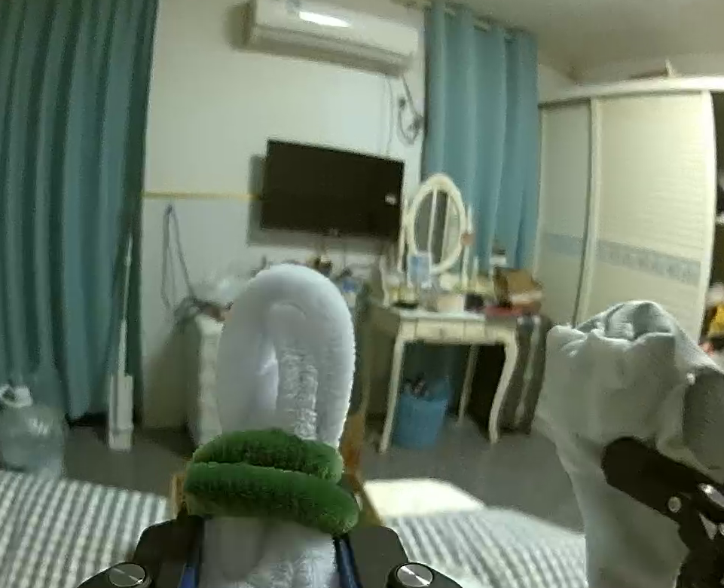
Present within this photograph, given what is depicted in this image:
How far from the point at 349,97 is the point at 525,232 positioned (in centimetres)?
133.6

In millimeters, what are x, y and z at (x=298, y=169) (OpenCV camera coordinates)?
(-279, -595, 2144)

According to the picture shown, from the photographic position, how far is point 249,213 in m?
2.138

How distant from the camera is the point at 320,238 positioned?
7.529 feet

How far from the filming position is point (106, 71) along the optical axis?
1768 mm

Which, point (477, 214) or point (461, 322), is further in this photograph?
point (477, 214)

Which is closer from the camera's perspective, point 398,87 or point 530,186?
point 398,87

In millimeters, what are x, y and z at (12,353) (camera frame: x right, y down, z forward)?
(-1615, 224, 1712)

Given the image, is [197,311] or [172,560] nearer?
[172,560]

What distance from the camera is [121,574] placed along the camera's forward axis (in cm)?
6.2

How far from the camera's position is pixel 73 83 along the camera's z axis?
1.693m

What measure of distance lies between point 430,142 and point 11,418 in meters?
2.368

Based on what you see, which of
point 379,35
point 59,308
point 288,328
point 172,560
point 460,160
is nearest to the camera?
point 172,560

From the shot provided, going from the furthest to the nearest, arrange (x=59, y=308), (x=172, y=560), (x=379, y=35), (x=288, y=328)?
(x=379, y=35)
(x=59, y=308)
(x=288, y=328)
(x=172, y=560)

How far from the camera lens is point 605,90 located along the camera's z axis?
85.98 inches

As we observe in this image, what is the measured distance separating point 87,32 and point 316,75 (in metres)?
1.154

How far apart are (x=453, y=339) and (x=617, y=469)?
2101 millimetres

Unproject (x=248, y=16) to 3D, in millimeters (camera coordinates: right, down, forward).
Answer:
(-466, -1392, 1955)

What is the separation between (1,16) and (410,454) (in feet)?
9.849

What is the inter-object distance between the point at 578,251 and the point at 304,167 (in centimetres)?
160.7

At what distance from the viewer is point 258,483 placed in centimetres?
7.9

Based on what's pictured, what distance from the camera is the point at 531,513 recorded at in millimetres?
1769

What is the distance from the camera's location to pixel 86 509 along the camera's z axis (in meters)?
0.448
